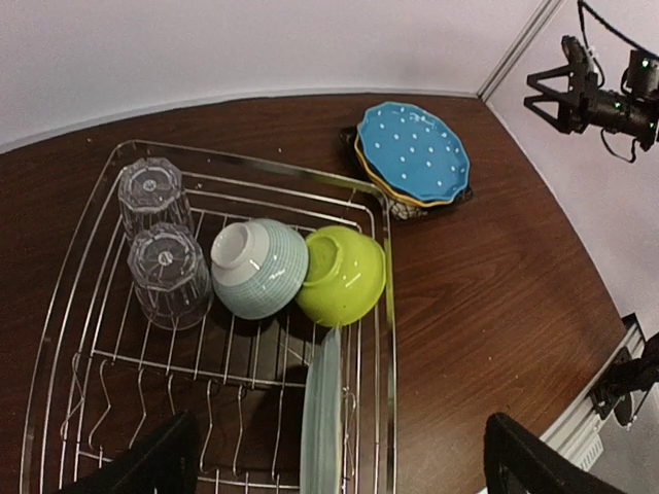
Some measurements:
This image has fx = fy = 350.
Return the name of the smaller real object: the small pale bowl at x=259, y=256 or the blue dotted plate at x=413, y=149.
small pale bowl
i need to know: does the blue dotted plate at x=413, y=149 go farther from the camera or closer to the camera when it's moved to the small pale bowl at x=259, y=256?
closer
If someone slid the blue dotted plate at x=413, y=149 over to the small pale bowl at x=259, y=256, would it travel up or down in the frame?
down
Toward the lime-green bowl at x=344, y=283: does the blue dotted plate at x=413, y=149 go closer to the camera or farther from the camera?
closer
